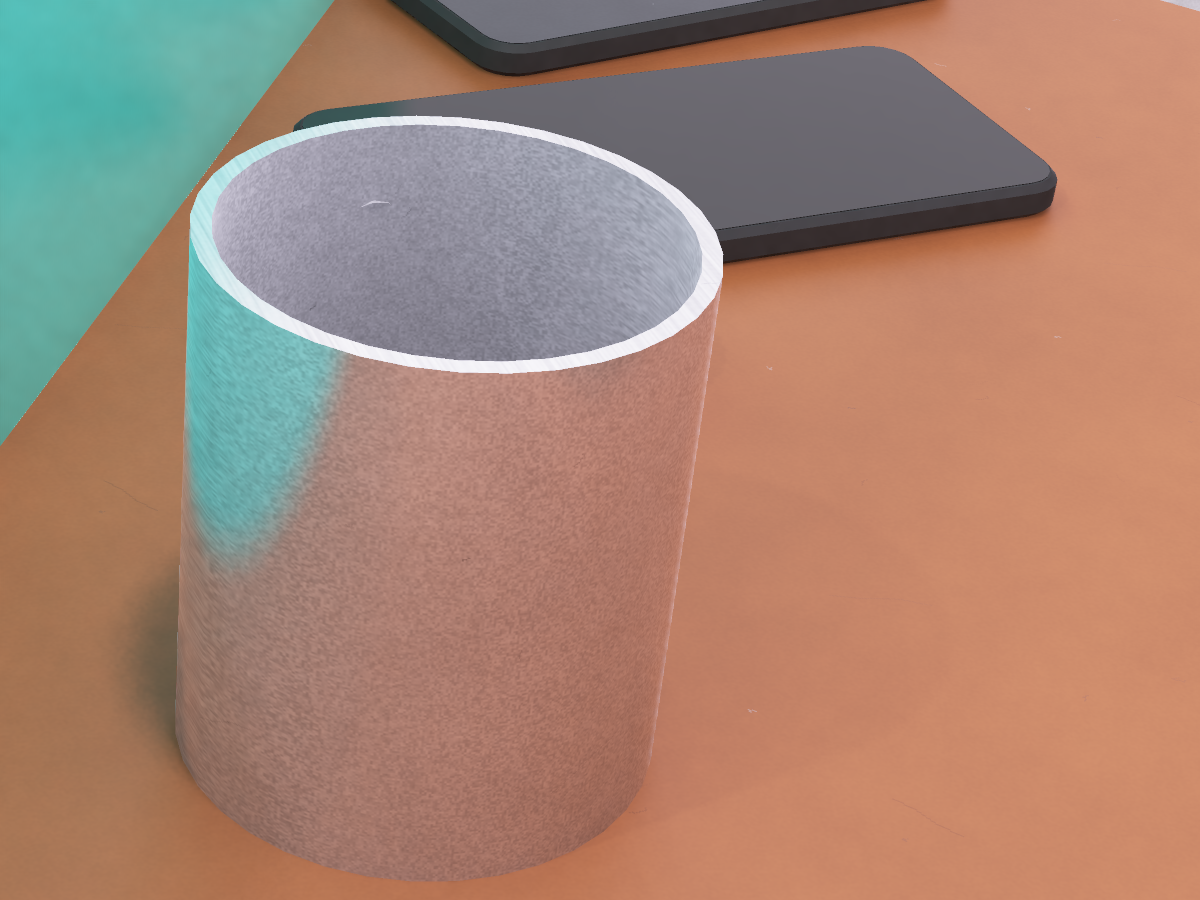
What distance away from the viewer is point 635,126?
60.3 centimetres

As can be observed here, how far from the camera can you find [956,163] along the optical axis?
0.60m

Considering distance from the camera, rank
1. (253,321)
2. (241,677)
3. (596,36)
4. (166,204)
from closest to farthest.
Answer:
(253,321), (241,677), (166,204), (596,36)

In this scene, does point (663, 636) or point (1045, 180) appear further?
point (1045, 180)

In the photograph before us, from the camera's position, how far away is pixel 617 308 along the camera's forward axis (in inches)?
16.49

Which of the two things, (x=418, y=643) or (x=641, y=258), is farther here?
(x=641, y=258)

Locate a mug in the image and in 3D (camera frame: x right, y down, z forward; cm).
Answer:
(432, 506), at (-2.2, 0.8, 36.5)

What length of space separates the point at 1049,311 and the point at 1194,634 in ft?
0.37

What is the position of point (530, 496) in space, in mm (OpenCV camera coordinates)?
(-9, 6, 367)

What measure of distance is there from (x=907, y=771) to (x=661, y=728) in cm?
4.0

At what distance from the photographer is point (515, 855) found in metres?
0.40

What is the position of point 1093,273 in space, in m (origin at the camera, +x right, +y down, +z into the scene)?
(0.105, -0.038, 0.585)

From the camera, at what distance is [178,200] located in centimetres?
56.5

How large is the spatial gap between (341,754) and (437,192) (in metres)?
0.09

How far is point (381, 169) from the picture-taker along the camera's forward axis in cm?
41.5

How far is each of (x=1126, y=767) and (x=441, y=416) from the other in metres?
0.15

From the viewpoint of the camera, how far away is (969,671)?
18.06 inches

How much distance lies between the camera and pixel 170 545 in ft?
1.52
